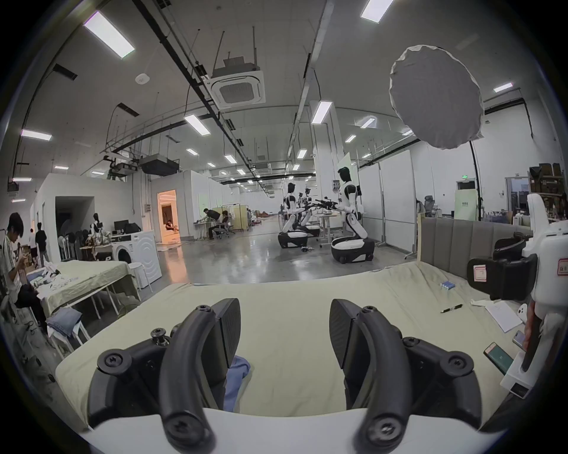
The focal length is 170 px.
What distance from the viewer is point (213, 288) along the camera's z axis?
1009 mm

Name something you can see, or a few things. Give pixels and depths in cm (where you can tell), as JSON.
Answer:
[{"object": "washing machine", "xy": [139, 254], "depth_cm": 186.6}, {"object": "pen", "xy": [451, 308]}, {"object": "phone", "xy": [498, 357]}, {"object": "blue short-sleeved shirt", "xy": [235, 381]}]

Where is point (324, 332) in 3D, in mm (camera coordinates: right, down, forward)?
(155, 397, 547)

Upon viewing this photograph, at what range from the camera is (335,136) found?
5.771m

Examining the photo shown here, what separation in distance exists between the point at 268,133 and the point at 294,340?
8671mm

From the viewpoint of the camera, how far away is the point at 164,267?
3.037 m

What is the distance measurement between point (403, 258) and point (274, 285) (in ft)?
8.036

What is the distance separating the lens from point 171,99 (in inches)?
132.92

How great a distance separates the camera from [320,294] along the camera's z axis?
0.869 meters

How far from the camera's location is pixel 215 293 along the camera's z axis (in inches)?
37.26

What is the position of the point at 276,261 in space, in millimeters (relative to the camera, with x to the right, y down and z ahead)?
(-143, 650, 3194)

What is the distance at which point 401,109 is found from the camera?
3.073 feet

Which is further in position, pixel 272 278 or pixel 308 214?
pixel 308 214

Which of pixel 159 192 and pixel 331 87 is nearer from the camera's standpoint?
pixel 331 87

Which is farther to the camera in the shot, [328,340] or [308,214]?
[308,214]

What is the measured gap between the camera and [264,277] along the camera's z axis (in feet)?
8.007

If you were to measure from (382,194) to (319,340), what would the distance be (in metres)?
3.476

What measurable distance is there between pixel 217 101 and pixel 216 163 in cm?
582.5
